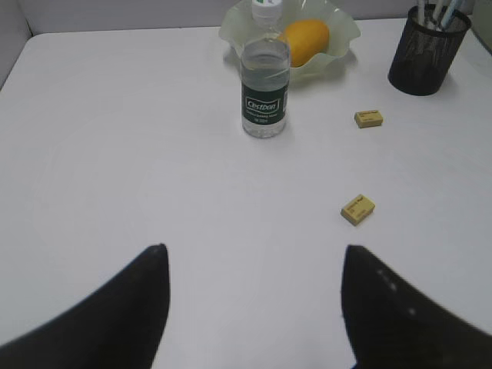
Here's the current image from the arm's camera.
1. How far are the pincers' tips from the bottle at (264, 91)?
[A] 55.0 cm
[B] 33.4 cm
B
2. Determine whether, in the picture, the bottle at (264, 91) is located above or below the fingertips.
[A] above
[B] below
A
